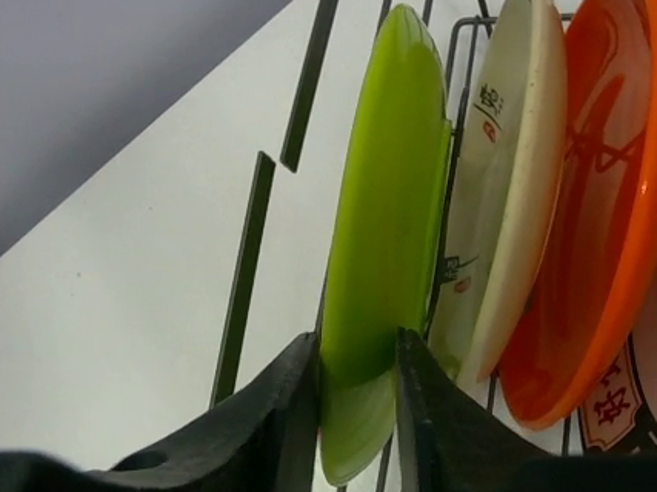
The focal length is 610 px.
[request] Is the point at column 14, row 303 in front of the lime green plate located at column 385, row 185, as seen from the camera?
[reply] no
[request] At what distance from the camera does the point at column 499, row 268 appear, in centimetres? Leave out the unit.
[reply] 14.3
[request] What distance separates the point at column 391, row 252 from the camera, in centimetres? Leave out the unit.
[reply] 14.1
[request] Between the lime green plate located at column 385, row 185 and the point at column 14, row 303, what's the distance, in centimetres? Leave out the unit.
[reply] 32.2
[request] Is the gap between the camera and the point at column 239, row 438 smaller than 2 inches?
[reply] no
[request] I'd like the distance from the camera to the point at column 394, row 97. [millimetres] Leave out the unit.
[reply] 138
